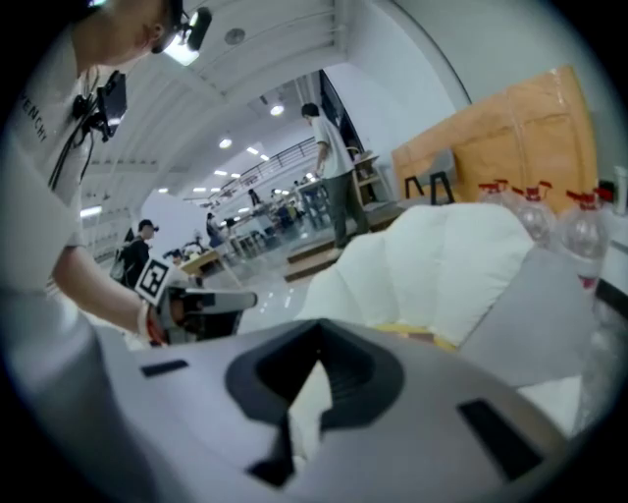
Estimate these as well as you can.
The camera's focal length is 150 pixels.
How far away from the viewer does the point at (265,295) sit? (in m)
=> 1.599 m
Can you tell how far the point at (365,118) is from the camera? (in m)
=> 1.926 m
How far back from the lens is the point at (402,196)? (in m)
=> 1.807 m
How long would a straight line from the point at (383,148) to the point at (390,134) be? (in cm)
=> 35.2 cm
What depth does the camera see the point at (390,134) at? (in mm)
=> 1553 mm
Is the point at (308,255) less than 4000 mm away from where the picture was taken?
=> yes
